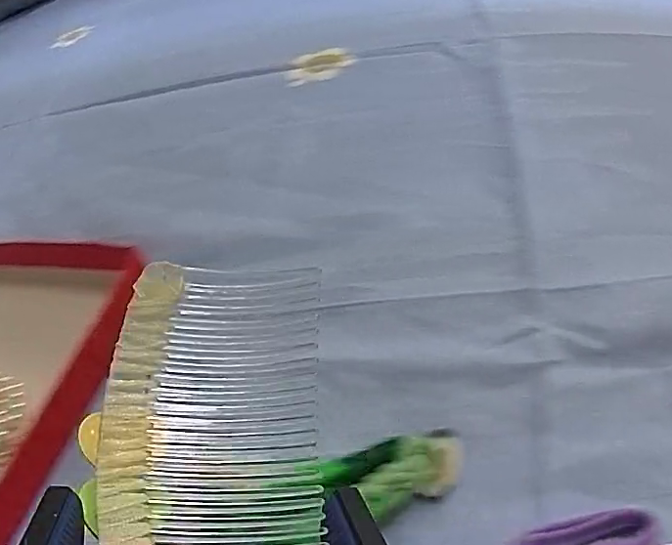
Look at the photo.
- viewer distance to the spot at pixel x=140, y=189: 0.343 m
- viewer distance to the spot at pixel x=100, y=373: 0.240 m
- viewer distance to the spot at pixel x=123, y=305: 0.254 m
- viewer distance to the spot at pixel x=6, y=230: 0.351 m
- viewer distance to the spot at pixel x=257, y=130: 0.357 m
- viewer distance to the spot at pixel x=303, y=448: 0.127 m
